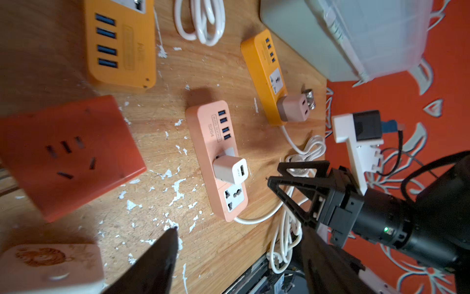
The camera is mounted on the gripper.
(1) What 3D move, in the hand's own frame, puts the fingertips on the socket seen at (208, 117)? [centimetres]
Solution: 3.6 left, 2.1 up, 13.3 forward
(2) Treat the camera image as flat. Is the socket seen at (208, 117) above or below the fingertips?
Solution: above
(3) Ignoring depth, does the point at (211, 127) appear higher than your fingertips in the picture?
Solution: yes
